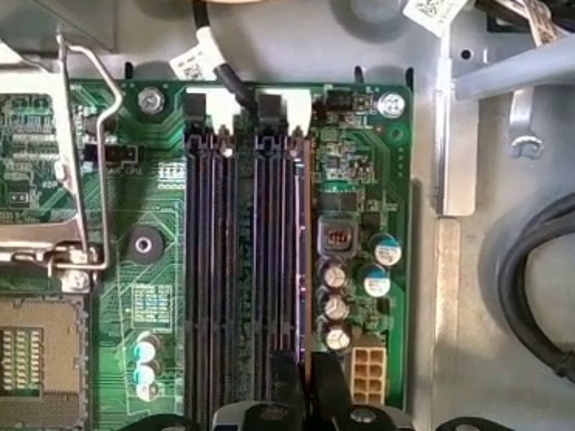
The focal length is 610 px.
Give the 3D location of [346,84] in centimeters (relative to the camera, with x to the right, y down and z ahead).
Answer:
(1.8, -4.0, 18.4)

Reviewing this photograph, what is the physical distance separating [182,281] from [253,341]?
0.03 metres

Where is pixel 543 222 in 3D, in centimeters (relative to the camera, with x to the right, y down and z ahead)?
(8.1, 0.2, 19.7)

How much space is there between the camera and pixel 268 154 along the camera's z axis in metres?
0.17

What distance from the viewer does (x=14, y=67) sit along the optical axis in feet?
0.50

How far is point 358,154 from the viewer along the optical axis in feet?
0.61

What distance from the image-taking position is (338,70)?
0.631 ft

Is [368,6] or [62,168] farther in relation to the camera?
[368,6]

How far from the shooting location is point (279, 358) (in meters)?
0.17

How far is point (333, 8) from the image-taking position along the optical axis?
191mm

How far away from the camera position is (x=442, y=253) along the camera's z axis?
20.3 centimetres

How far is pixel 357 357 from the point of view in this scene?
0.595ft

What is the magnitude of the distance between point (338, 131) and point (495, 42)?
0.183 ft

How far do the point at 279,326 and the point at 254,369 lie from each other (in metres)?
0.01

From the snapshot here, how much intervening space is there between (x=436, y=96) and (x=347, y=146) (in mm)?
34
